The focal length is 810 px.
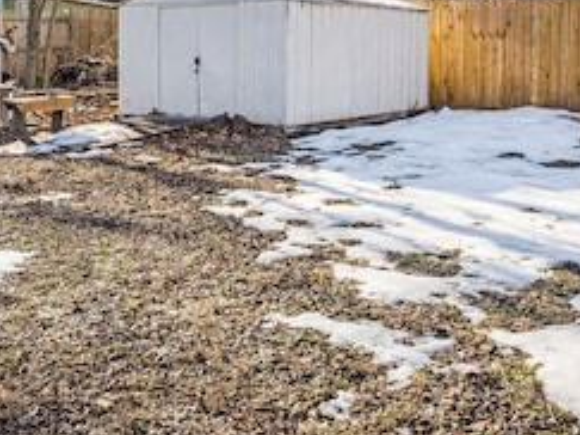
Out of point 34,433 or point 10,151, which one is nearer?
point 34,433

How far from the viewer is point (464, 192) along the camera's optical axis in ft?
18.7

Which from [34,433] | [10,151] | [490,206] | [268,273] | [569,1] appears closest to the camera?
[34,433]

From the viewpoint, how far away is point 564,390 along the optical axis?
99.7 inches

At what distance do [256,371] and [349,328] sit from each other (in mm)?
514

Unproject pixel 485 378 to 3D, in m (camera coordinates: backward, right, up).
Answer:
(-2.63, 0.61, -0.49)

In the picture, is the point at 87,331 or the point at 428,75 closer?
the point at 87,331

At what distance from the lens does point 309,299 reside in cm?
340

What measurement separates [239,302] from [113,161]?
4065mm

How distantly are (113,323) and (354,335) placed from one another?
91cm

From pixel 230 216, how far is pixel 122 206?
0.77m

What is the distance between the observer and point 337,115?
9441 millimetres

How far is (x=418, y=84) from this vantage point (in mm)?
11089

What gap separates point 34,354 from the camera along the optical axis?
110 inches

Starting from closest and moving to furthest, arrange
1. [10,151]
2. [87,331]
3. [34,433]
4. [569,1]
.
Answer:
[34,433] < [87,331] < [10,151] < [569,1]

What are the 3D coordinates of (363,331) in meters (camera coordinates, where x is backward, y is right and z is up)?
(-3.04, 0.27, -0.40)

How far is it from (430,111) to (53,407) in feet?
31.2

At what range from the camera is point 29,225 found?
15.4 ft

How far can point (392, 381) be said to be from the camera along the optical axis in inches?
103

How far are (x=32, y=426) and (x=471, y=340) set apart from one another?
151 centimetres

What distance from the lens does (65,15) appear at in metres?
17.2

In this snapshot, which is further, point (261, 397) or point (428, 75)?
point (428, 75)

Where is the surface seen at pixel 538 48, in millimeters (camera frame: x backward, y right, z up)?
(-10689, 3295, 2252)
